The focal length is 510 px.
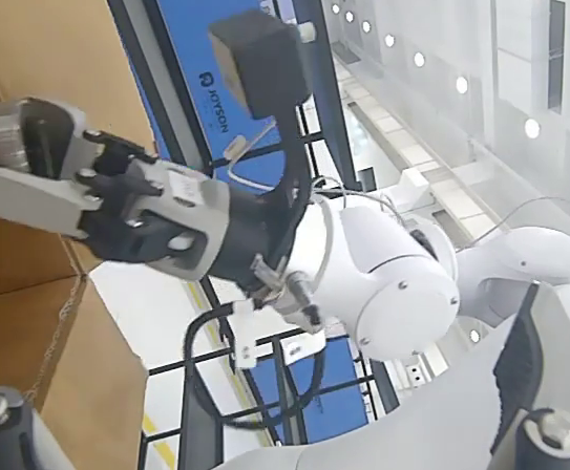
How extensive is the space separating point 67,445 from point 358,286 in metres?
0.20

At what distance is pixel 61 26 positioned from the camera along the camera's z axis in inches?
15.51

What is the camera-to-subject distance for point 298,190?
0.915 feet

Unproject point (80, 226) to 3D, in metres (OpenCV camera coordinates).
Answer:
(-0.095, -0.004, 0.233)

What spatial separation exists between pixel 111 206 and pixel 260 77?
91 millimetres

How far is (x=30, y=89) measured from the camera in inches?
14.74

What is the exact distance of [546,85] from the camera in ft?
15.08

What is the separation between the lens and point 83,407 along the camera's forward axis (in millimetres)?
334

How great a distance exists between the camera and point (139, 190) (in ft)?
0.82

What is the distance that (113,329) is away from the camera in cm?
43.2

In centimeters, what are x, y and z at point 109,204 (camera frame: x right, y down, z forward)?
(-8.3, -1.5, 23.8)

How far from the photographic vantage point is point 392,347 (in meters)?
0.33

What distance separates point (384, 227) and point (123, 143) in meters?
0.18

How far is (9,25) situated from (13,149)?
0.17 meters

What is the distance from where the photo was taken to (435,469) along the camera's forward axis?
44.5 centimetres

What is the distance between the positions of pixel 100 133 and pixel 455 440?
0.40 m

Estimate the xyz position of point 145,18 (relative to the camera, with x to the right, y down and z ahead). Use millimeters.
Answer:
(-298, -462, 1091)
